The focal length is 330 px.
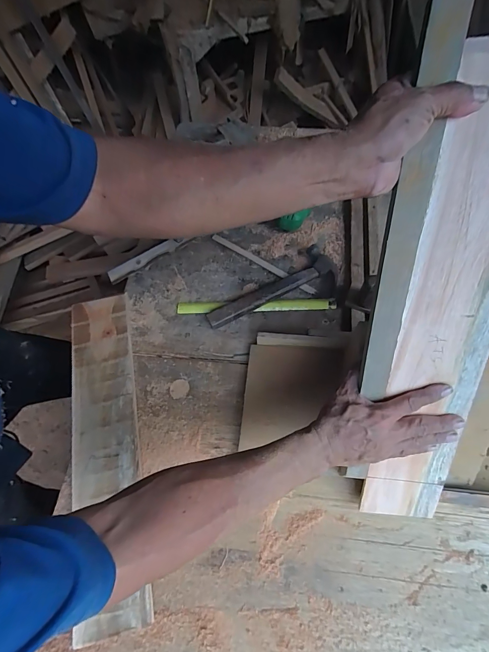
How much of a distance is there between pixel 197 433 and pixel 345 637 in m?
0.341

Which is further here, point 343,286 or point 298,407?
point 343,286

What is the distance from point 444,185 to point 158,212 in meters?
0.263

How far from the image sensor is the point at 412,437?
0.366 meters

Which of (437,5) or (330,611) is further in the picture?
(330,611)

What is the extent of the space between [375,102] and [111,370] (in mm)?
525

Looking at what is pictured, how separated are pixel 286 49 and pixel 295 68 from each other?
0.459 ft

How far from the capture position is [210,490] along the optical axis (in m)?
0.300

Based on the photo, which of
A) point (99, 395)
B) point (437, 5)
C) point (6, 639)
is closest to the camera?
point (6, 639)

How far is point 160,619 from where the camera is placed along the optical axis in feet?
1.392

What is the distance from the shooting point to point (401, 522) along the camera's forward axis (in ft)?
1.473

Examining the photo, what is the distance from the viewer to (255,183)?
289 mm

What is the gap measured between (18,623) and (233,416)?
36.1 centimetres

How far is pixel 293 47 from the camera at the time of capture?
1.616 metres

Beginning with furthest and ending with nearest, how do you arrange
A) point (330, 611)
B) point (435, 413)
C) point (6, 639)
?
point (330, 611) > point (435, 413) > point (6, 639)

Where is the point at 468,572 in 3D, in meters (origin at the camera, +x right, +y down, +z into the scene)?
(0.313, 0.347, 0.416)

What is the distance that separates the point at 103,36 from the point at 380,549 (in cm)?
224.4

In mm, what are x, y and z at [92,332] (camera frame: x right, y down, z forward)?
(-278, 18, 621)

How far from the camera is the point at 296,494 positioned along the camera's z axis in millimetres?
478

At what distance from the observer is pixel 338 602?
0.415 meters

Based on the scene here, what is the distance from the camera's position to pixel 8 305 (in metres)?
1.416

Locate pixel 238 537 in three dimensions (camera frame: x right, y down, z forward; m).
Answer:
(-0.007, 0.314, 0.460)
